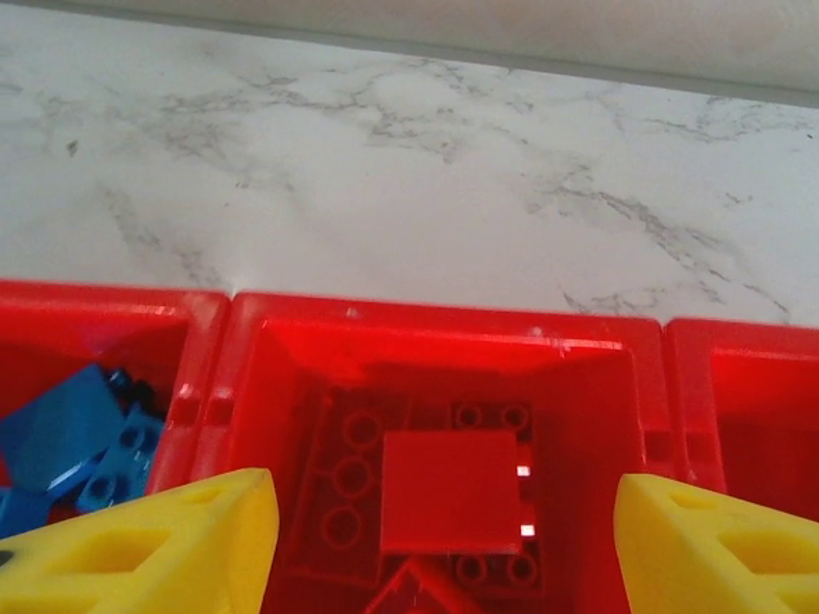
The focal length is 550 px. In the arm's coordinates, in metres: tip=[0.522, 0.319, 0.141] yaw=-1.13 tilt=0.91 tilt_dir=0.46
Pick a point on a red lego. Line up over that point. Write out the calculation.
Red lego: pixel (451, 499)
Where the gripper would land: (452, 526)
Gap right in the image: about 0.000 m
Gap up in the image: about 0.007 m
Image right, in the arm's axes = (cos(yaw), sin(yaw)) = (cos(-1.13), sin(-1.13)) = (0.427, -0.904)
Image up, in the arm's axes = (-sin(yaw), cos(yaw)) = (0.904, 0.427)
Move = gap right * image right + gap up * image up = 0.000 * (0.427, -0.904) + 0.007 * (0.904, 0.427) = (0.006, 0.003) m
Goal = tip + move = (0.522, 0.319) + (0.006, 0.003) = (0.528, 0.322) m
Distance to move = sqrt(0.006^2 + 0.003^2) = 0.007 m
Already lined up (within 0.02 m)? 0.007 < 0.02, so yes
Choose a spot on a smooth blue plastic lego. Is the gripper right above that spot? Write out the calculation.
Smooth blue plastic lego: pixel (118, 480)
Where the gripper would land: (452, 526)
Gap right in the image: about -0.102 m
Gap up in the image: about 0.013 m
Image right, in the arm's axes = (cos(yaw), sin(yaw)) = (cos(-1.13), sin(-1.13)) = (0.427, -0.904)
Image up, in the arm's axes = (-sin(yaw), cos(yaw)) = (0.904, 0.427)
Move = gap right * image right + gap up * image up = -0.102 * (0.427, -0.904) + 0.013 * (0.904, 0.427) = (-0.032, 0.098) m
Goal = tip + move = (0.522, 0.319) + (-0.032, 0.098) = (0.490, 0.417) m
Distance to move = sqrt((-0.032)^2 + 0.098^2) = 0.103 m
Lined up (within 0.02 m)? 0.103 >= 0.02, so no
